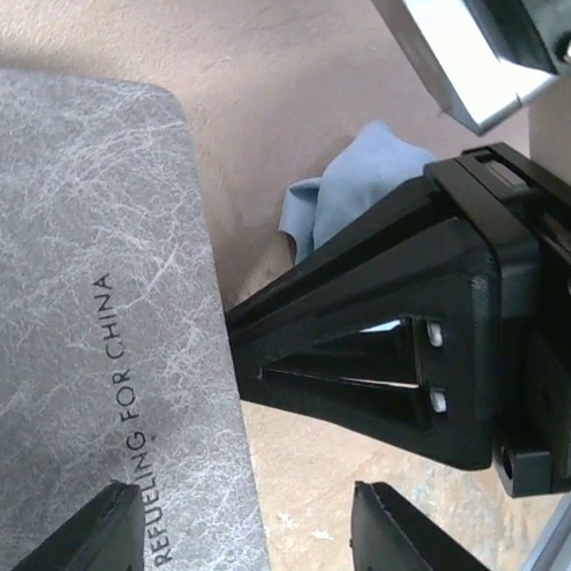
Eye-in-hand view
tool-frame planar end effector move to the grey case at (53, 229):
4.1 cm to the left / 4.3 cm up
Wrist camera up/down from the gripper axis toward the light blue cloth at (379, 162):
Up
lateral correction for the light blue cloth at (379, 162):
4.9 cm to the right
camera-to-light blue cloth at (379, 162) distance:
19.8 cm
